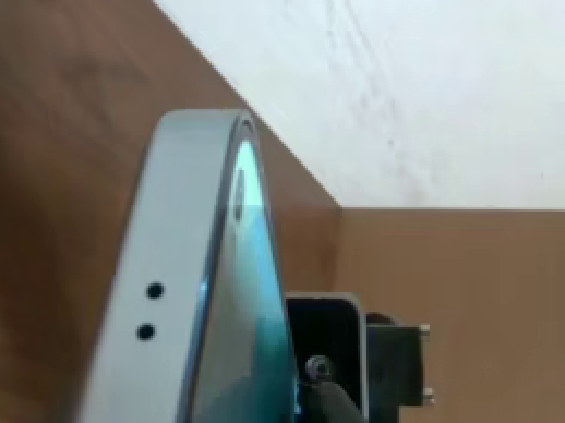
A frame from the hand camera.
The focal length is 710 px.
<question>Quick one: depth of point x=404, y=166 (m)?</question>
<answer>0.936 m</answer>
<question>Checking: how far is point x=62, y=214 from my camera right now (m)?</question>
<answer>0.483 m</answer>
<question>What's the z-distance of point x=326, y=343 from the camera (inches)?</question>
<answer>8.1 in</answer>
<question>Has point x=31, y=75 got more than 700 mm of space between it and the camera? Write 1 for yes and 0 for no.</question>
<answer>0</answer>
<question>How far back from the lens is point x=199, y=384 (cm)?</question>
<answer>6.7 cm</answer>
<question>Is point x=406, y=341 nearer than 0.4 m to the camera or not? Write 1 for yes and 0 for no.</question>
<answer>1</answer>
